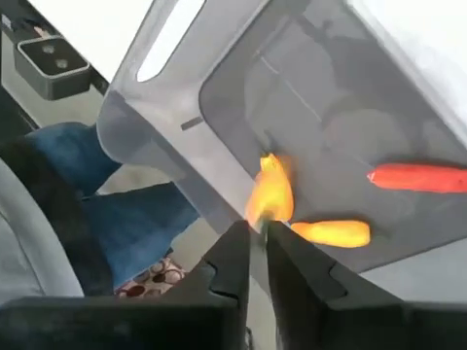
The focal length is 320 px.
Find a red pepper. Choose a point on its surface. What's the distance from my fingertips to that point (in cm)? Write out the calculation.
Where the fingertips would meet: at (261, 231), depth ≈ 10.9 cm
Red pepper: at (419, 178), depth ≈ 16.8 cm
Forward = object depth − fingertip depth = 16.8 − 10.9 = 5.9 cm
Right of the fingertips ≈ 9.0 cm
Down from the fingertips ≈ -1.8 cm
Straight-line distance = √(forward² + right² + down²) = √(5.9² + 9.0² + (-1.8)²) = 10.9 cm
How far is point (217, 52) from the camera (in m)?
0.211
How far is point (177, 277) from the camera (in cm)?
171.4
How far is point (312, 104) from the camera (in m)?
0.192
